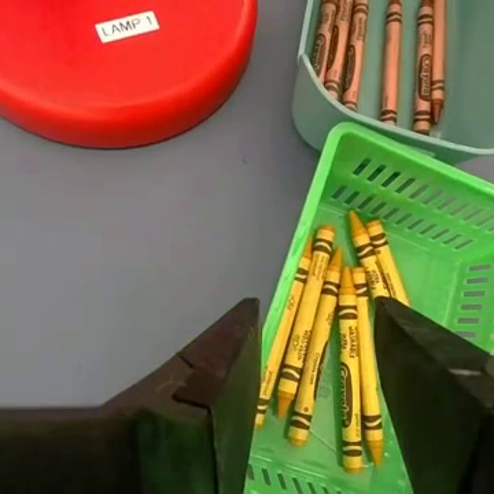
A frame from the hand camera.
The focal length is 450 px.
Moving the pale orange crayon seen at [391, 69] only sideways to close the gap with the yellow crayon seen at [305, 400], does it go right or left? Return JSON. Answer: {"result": "left"}
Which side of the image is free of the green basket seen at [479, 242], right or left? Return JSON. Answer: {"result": "left"}
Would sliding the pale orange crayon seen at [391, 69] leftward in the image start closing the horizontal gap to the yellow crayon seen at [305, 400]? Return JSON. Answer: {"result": "yes"}
